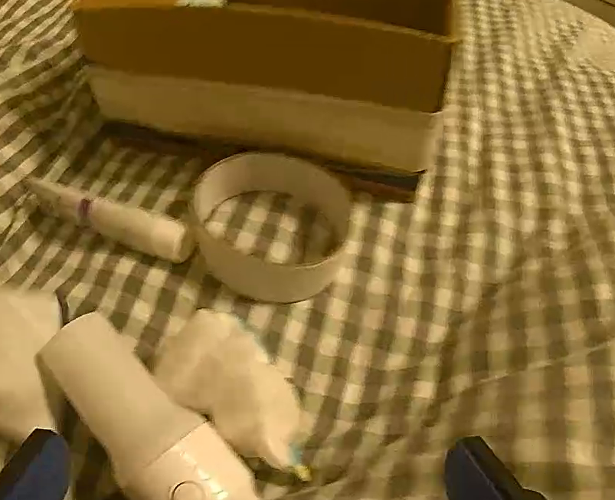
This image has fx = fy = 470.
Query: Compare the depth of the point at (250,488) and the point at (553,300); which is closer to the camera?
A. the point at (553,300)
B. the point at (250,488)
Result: B
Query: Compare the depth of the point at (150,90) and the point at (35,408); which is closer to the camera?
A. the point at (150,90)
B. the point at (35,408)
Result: B
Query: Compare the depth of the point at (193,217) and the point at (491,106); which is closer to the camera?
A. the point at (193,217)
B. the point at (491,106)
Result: A
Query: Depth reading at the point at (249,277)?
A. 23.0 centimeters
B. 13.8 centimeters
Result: A
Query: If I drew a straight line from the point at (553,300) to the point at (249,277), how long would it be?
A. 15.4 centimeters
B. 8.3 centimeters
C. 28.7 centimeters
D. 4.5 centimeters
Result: A
